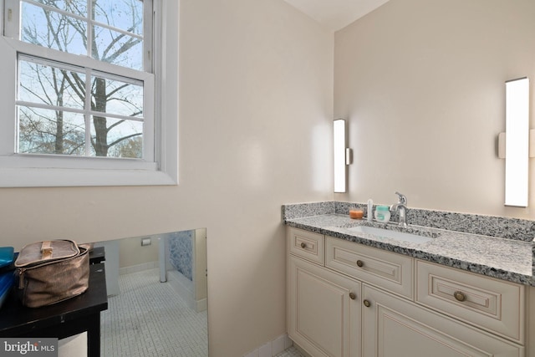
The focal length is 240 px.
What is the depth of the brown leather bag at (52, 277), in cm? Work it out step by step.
Endpoints: (15, 272), (89, 272)
Actual size ≈ 21.1 cm
Apparent size = 89 - 15 = 74 px
Depth = focal length * actual size / apparent size = 240 * 21.1 / 74 = 68.4 cm
